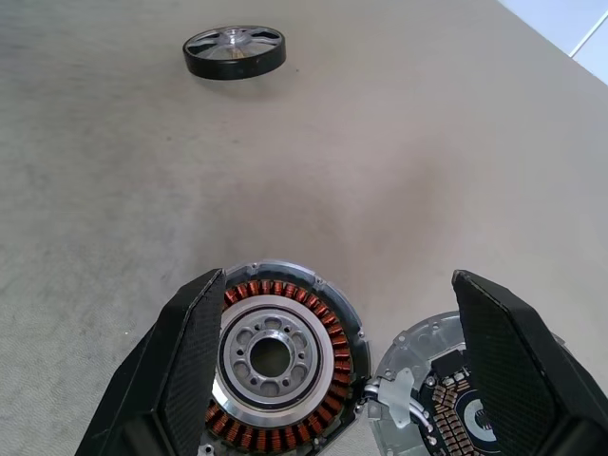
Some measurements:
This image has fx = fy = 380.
<question>Less than 20 cm between the lens and the lid at (446, 400)? Yes or no?</question>
<answer>yes</answer>
<question>Tell me whether the spot at (21, 310) is closer to the camera than the rotor at (235, 52). Yes or no?</question>
<answer>yes</answer>
<question>What depth does the camera see the housing at (276, 365) at? No need to be exact. Tell me briefly.</question>
<answer>The depth is 16 cm.</answer>
<question>From the camera, how far is the spot at (90, 128)? No need to be exact. Tell me briefly.</question>
<answer>25 cm.</answer>
<question>What's the range from the camera to the spot at (313, 363)? No need to be exact. Tell me briefly.</question>
<answer>16 cm, roughly.</answer>
<question>Find the depth of the spot at (70, 200). No need to be exact. Tell me briefly.</question>
<answer>Roughly 22 cm from the viewpoint.</answer>
<question>For the log: distance between the housing at (276, 365) and the lid at (446, 400)? No need to be exact. Tell me briefly.</question>
<answer>approx 7 cm</answer>
